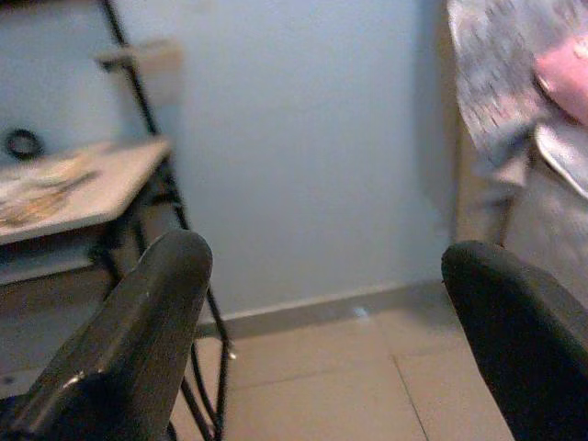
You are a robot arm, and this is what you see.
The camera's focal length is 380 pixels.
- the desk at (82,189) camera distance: 56.3 centimetres
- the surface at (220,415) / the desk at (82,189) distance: 63.9 centimetres
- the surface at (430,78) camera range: 86.7 centimetres
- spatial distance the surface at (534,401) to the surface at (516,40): 82.3 centimetres
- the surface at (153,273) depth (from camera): 7.6 centimetres
